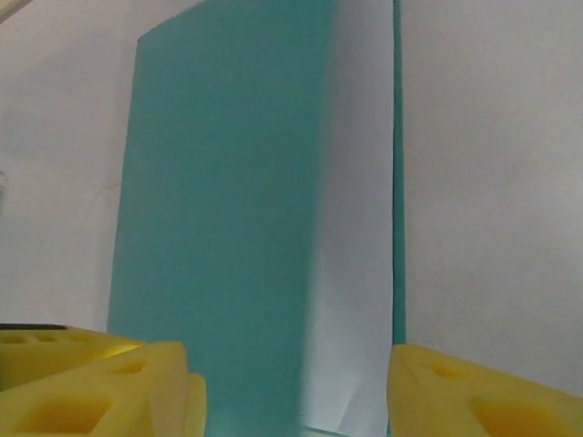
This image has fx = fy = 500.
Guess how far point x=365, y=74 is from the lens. The camera is 31.9 centimeters from point x=365, y=74.
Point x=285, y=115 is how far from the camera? The camera is 35.2 centimeters from point x=285, y=115.
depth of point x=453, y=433 The camera is 6.3 centimeters from point x=453, y=433.
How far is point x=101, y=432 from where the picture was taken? About 6.2 centimeters.
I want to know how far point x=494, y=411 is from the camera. I'd estimate 7.3 centimeters.
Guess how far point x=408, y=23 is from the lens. It's roughly 30.7 centimeters from the lens.
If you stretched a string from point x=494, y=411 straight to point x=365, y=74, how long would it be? Roughly 27.5 centimeters.
